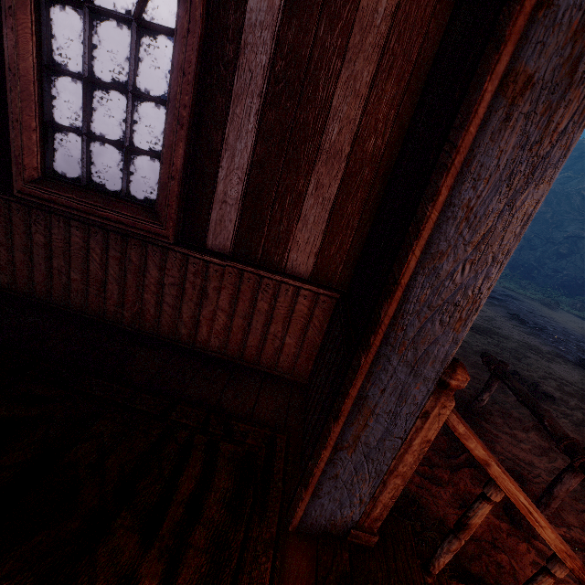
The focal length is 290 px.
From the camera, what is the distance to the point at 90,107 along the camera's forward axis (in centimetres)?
197

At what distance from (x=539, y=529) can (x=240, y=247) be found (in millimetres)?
2180

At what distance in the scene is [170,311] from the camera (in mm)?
2355

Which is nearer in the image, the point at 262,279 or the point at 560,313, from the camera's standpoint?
the point at 262,279

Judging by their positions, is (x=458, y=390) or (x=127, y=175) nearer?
(x=127, y=175)

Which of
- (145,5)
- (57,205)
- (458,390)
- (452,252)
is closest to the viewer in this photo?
(452,252)

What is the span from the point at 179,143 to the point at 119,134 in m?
4.00

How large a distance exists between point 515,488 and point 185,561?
1383 millimetres

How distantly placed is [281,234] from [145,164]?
16.7 ft

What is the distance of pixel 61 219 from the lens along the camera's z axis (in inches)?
86.0

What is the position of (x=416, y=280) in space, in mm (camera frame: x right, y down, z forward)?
(400, -40, 944)

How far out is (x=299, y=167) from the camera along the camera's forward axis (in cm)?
193

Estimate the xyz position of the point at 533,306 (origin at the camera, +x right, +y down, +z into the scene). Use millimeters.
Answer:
(11078, 652, 13453)

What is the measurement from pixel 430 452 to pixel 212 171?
3750 mm

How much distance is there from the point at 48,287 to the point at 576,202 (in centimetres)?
3162

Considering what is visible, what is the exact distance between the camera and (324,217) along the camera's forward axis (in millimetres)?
2016

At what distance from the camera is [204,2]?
164 cm

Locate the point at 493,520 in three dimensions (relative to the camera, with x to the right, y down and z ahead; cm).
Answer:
(195, 221, 284)

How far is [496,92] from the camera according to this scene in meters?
0.76

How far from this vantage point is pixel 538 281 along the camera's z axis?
19.3 meters

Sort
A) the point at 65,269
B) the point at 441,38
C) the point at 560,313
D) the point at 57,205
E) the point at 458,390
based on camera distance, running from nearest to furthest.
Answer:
the point at 441,38, the point at 57,205, the point at 65,269, the point at 458,390, the point at 560,313

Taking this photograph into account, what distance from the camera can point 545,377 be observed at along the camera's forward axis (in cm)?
645
